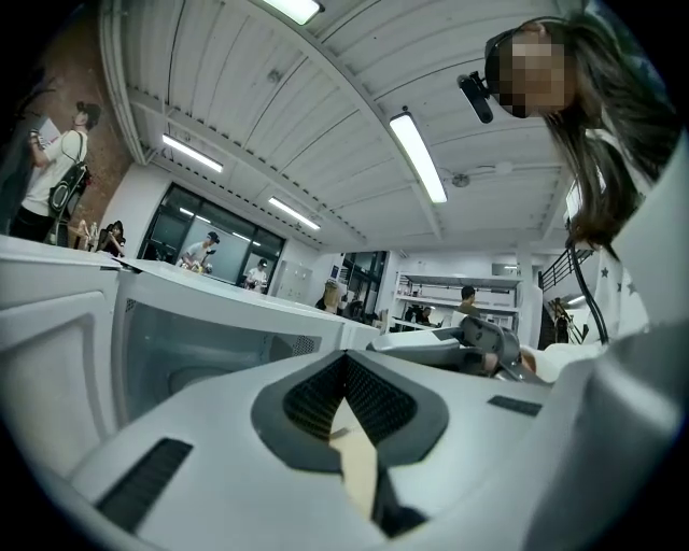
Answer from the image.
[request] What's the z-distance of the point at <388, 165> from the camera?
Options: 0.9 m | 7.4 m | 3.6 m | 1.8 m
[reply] 1.8 m
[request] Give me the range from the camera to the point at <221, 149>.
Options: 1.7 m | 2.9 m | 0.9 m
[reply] 1.7 m
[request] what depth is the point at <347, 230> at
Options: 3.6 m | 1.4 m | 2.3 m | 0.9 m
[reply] 3.6 m
